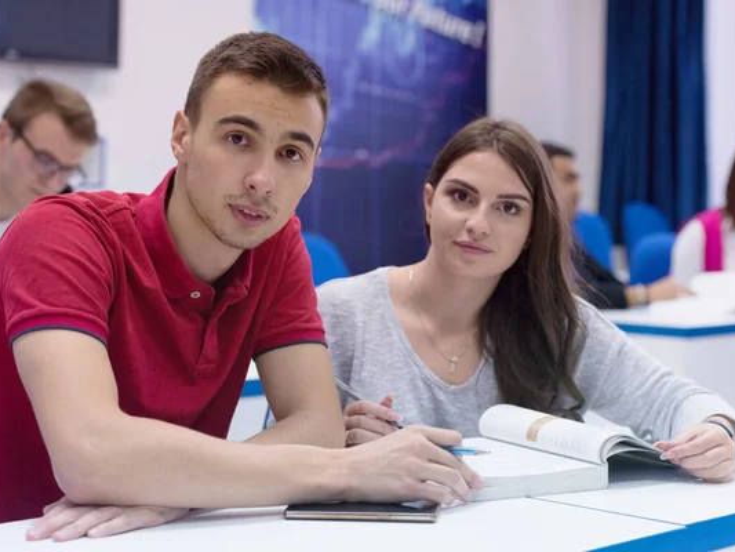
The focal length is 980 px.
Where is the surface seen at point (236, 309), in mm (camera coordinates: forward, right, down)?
(1506, -201, 52)

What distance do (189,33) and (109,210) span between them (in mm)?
2520

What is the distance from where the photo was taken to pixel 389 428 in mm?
1593

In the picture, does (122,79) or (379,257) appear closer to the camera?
(122,79)

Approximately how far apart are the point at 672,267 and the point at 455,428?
288 cm

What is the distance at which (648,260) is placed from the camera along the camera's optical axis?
457 cm

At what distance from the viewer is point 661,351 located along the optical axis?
9.84 feet

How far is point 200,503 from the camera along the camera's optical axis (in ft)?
3.72

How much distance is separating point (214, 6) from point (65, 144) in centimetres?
115

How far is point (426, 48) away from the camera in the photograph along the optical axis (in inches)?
222

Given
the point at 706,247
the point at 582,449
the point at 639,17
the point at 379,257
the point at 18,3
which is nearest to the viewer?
the point at 582,449

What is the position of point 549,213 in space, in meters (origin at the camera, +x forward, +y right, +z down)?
(1.91, 0.36, -0.12)

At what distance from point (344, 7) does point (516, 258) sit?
3.36 meters

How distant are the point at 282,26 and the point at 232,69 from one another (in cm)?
339

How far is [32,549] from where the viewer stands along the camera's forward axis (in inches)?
39.8

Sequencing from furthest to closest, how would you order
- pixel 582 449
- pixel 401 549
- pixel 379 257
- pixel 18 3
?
pixel 379 257, pixel 18 3, pixel 582 449, pixel 401 549

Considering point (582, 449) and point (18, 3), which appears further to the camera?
point (18, 3)

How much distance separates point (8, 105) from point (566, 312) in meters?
1.89

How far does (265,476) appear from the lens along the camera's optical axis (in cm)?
116

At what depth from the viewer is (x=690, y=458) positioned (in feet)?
4.63

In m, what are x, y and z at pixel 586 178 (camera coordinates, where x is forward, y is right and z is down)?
(6.81, 1.53, -0.68)

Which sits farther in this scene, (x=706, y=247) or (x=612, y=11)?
(x=612, y=11)

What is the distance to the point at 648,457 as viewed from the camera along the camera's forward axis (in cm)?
143
